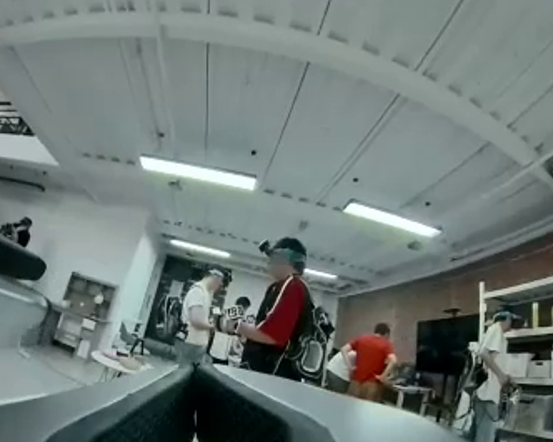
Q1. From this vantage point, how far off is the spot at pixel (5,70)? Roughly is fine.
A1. roughly 1.5 m

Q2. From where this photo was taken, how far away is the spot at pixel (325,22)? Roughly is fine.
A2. roughly 1.5 m

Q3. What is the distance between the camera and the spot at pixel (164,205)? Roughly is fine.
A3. roughly 4.4 m

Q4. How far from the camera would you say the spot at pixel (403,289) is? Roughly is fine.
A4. roughly 4.9 m

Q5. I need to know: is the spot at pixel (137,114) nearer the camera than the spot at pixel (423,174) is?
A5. yes

